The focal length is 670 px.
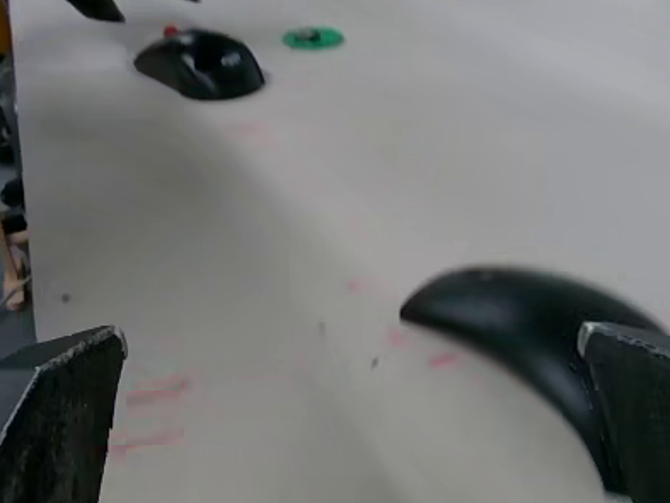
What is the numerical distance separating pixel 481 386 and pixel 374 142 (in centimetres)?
19.5

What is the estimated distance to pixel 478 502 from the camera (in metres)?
0.188

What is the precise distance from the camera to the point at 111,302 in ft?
0.899

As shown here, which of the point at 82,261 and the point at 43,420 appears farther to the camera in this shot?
the point at 82,261

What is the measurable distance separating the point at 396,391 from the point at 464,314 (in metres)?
0.036

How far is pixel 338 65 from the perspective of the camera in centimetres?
50.2

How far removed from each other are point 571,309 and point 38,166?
311 millimetres

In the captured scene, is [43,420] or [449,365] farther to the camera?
[449,365]

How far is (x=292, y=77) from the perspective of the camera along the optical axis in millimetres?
485

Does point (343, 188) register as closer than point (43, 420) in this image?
No

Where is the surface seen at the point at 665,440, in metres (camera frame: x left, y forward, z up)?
(-0.040, 0.081, -0.023)

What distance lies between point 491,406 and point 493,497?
0.118ft

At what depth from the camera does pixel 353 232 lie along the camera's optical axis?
0.305 m

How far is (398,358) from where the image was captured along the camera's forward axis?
0.239m

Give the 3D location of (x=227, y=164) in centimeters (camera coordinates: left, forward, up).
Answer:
(6.0, 37.1, 4.8)

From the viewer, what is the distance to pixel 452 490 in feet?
0.628

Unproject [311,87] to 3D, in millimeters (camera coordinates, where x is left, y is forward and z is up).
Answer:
(17, 468, 112)

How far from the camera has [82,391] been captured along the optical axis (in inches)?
3.15

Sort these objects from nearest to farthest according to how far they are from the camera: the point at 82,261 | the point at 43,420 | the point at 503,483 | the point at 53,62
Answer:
the point at 43,420 → the point at 503,483 → the point at 82,261 → the point at 53,62

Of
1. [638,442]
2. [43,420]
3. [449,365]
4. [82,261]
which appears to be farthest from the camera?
[82,261]

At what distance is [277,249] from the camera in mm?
297

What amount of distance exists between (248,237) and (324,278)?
0.048 m

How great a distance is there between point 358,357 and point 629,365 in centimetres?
15.4
